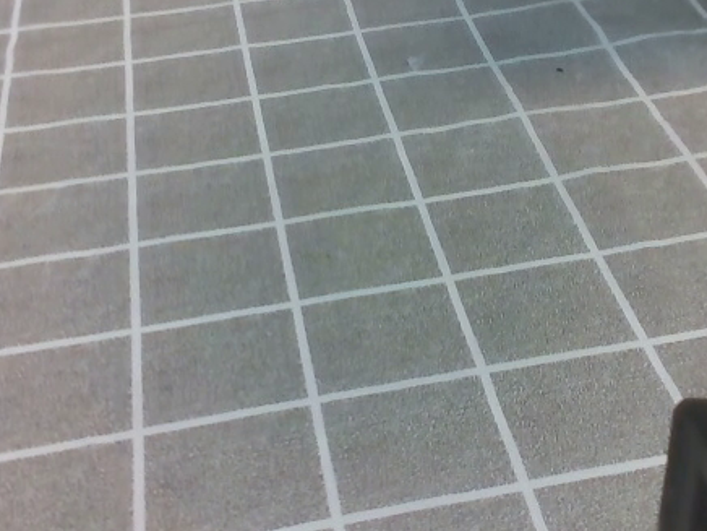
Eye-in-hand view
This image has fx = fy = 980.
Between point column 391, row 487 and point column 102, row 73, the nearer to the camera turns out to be point column 391, row 487.
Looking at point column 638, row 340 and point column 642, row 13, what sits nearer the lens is point column 638, row 340.
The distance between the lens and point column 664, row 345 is 0.282 m.
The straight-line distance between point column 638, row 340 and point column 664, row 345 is 0.007 m.
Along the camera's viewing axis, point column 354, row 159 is 0.354 m out.
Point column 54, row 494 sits 0.257 m from the camera.
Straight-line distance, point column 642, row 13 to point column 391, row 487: 0.258 m.
